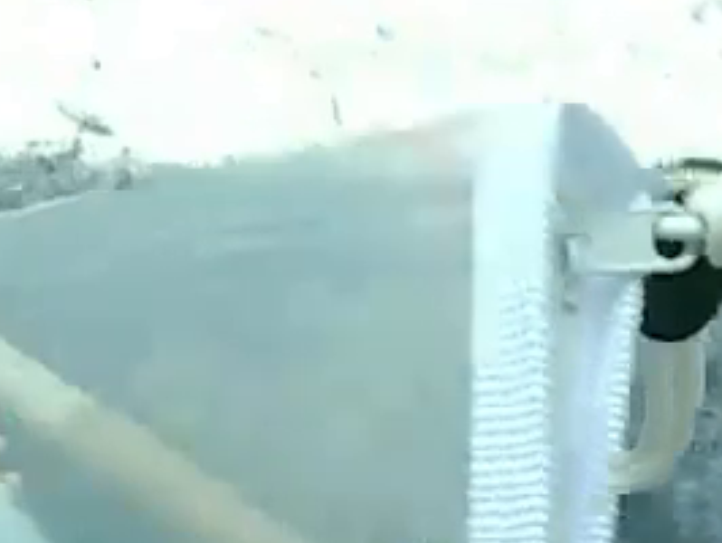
- Give me the range from the camera to pixel x=147, y=47. (Unit: cm) Just the number.
= 32.0
- Pixel x=644, y=517 is how far from the camera (cm)? Just the number.
= 26.9
- Along the viewing direction, how far away is pixel x=660, y=93 (cm)? Just the number.
= 30.2
- Tell me how far into the scene pixel x=308, y=42 sits, measured from the camera. (Unit: cm) Just the number.
= 31.6
- Estimate how far pixel x=226, y=134 lies from pixel x=147, y=47 in the physical scene. (Unit: cm) Just the number.
= 3.1
